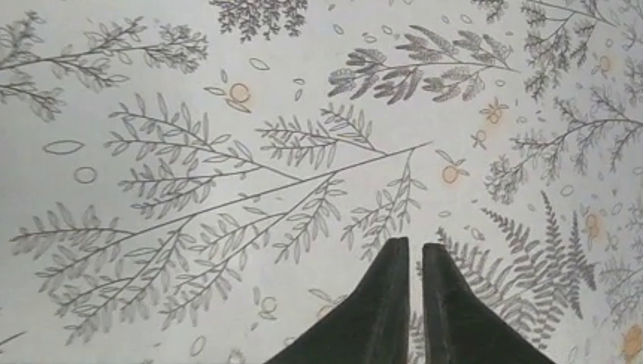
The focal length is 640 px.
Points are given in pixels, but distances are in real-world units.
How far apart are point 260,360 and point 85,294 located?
6.9cm

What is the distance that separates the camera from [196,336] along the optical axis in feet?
0.81

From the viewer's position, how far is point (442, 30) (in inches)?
11.84

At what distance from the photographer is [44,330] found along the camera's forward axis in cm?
22.4

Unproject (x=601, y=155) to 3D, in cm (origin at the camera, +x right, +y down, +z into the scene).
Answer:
(16.3, -1.5, 35.3)

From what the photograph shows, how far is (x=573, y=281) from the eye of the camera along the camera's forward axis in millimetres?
340

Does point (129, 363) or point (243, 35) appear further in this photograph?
point (243, 35)

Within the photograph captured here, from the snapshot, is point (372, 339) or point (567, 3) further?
point (567, 3)

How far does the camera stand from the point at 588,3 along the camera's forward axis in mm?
350

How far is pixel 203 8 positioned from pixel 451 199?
0.14 metres

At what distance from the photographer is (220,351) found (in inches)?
9.84

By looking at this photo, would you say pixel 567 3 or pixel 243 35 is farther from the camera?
pixel 567 3

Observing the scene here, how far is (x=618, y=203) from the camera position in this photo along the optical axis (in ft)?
1.18

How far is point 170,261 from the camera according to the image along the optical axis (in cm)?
24.3

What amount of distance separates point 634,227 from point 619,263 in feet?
0.09

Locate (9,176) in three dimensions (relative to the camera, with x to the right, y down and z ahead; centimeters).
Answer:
(-9.7, -0.2, 22.0)

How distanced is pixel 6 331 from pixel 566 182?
10.46 inches

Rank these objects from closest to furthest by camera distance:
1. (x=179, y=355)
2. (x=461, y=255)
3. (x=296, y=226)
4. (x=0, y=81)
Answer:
(x=0, y=81) < (x=179, y=355) < (x=296, y=226) < (x=461, y=255)

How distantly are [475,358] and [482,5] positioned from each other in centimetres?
26.6

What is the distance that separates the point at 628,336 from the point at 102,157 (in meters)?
0.31

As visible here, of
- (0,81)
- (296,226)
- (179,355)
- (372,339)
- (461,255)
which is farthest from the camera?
(461,255)

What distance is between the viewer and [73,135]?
0.23 metres

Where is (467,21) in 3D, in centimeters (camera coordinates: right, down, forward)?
(7.2, -7.9, 30.8)
